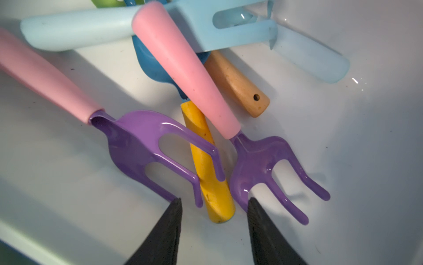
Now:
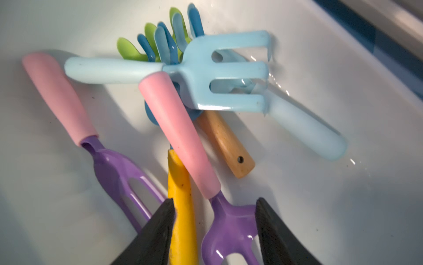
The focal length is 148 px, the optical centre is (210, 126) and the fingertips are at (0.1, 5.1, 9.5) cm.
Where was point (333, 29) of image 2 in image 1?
out of view
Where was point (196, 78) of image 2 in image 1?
[195, 14]
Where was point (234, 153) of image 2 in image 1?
[249, 92]
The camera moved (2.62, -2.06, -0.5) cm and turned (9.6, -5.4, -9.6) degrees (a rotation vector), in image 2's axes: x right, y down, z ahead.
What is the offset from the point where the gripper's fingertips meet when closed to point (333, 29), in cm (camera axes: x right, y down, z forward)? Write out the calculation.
Match in image 1: out of view, so can't triangulate
Depth: about 11.1 cm
Right of the camera: about 9.3 cm
Down from the camera: about -6.8 cm
From the fingertips = (right, down, depth) - fingertips = (9.3, -6.8, 11.1) - (0.1, 5.1, 9.5) = (9.2, -11.9, 1.6) cm
Would closing now pinch that exact spot? no
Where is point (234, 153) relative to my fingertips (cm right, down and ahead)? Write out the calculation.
Match in image 1: (249, 92)
Lens distortion: small
Without the rotation = (249, 92) rotated by (-9.6, 5.4, 9.6) degrees = (267, 125)
Shift in x = 267 - 234 = 33 px
Pixels from centre = 267 - 210 = 57 px
Depth = (focal length * move right - pixels from centre * move ahead) / shift = (148 * 2.62 - 57 * (-0.5)) / 33 = (387.76 - (-28.5)) / 33 = 416.26 / 33 = 12.6 cm
Right of the camera: about 2.0 cm
Down from the camera: about 2.1 cm
From the fingertips = (right, down, depth) - fingertips = (2.0, 2.1, 12.6) - (0.1, 5.1, 9.5) = (1.9, -3.0, 3.1) cm
Would closing now pinch that exact spot? no
